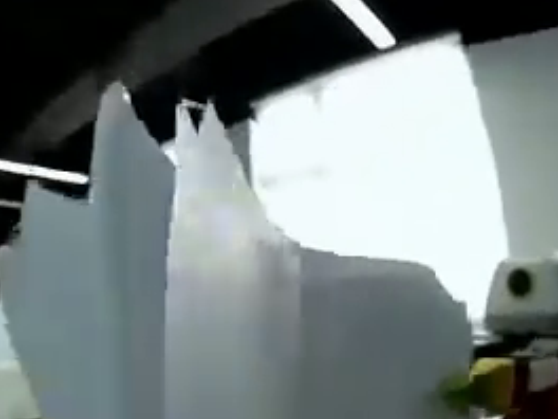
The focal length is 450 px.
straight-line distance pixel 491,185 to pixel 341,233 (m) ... 1.02
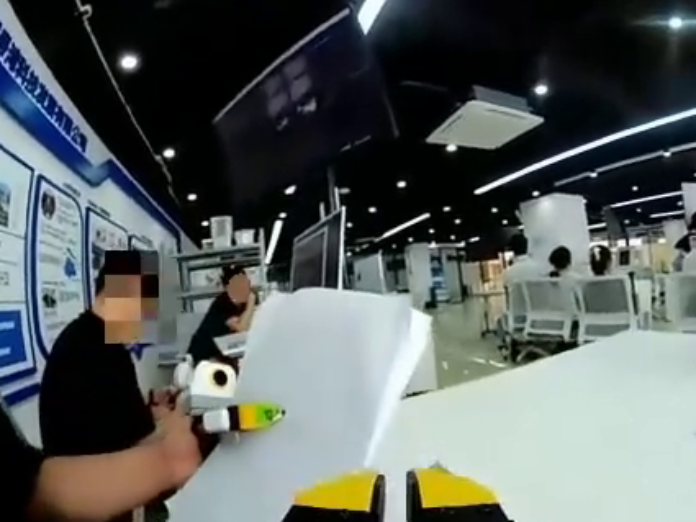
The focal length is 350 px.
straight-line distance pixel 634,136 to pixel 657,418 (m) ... 4.78
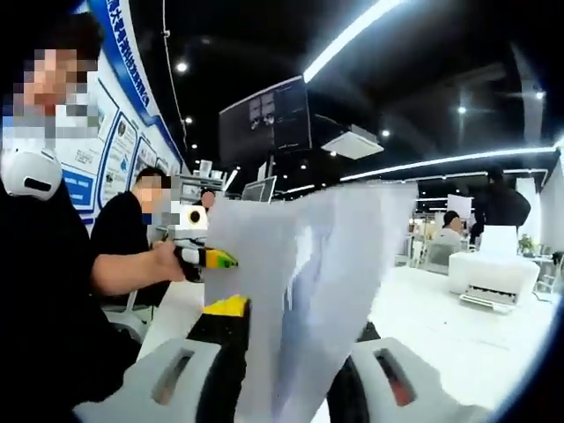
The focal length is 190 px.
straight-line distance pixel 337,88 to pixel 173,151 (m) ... 3.90
